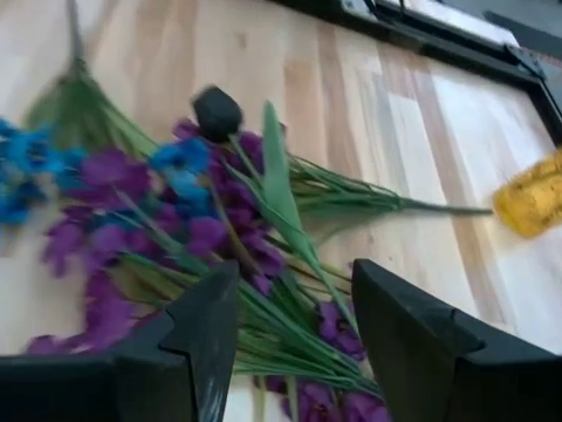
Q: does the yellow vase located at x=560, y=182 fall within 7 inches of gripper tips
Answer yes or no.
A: No.
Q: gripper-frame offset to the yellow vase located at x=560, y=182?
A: 10.6 inches right, 1.6 inches down, 9.5 inches forward.
